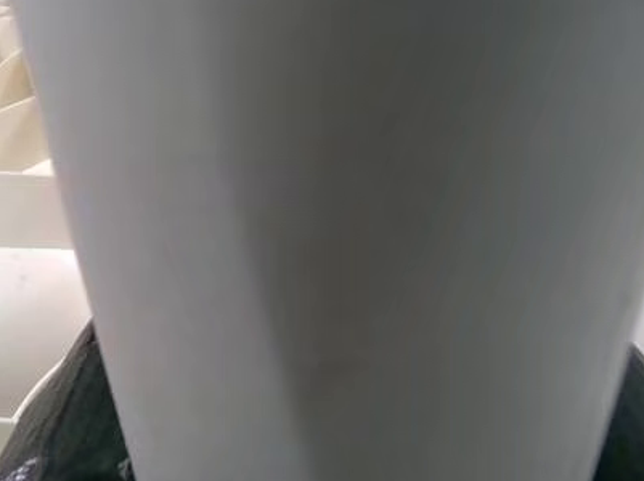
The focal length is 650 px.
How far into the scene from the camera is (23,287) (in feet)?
0.869

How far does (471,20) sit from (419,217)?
14 millimetres

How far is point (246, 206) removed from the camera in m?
0.048

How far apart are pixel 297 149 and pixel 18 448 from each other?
0.136ft

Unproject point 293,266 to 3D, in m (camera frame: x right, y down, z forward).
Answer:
(-0.002, 0.002, 0.050)

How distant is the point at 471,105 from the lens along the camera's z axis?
0.151ft

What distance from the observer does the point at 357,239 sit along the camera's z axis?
0.162ft

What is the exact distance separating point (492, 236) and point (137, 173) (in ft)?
0.092

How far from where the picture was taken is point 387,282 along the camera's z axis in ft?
0.169

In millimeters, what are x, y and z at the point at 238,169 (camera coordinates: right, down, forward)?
(-6, -5, 47)

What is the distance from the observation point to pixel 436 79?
0.045m

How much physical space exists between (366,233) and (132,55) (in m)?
0.022

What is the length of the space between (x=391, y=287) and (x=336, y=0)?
2.2 centimetres

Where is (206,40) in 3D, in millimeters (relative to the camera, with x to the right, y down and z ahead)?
(-8, -14, 43)

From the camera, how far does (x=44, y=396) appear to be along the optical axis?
6.6 centimetres

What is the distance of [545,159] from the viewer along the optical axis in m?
0.049

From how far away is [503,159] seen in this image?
0.048 m
